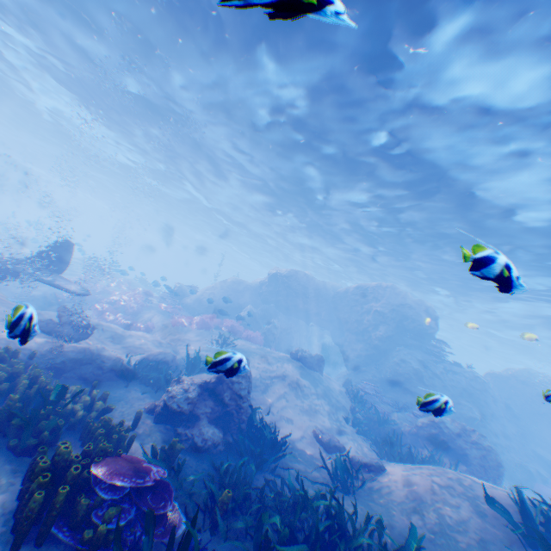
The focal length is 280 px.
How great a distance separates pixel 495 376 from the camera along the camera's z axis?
2277 cm

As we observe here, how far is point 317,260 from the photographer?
33188 millimetres

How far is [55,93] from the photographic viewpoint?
63.7 ft

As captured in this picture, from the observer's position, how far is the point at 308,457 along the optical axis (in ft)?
28.8

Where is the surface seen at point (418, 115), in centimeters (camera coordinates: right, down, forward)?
(537, -598, 1032)

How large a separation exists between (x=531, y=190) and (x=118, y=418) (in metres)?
16.9

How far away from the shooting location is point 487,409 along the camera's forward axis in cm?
1831

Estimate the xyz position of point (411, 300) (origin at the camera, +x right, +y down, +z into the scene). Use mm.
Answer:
(10182, 1907, 20688)

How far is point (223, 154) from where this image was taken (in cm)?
1842

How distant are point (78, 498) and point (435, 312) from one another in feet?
74.1

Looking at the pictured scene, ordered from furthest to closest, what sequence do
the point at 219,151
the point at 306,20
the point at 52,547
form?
the point at 219,151 > the point at 306,20 > the point at 52,547

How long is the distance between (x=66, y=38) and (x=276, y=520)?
68.8 ft

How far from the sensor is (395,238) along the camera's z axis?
20.3 metres

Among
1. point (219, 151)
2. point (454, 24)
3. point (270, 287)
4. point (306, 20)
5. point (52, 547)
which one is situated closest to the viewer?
point (52, 547)

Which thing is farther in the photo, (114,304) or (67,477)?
(114,304)

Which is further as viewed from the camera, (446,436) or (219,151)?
(219,151)

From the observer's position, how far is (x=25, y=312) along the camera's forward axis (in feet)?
9.95

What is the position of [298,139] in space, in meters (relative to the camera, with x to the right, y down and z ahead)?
(1.17, -6.99, 14.12)

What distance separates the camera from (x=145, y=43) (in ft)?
39.8

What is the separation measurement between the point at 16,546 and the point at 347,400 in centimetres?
1450

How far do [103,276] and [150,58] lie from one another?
66.2 ft

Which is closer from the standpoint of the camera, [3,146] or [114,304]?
[114,304]

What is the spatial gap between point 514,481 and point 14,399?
908 inches
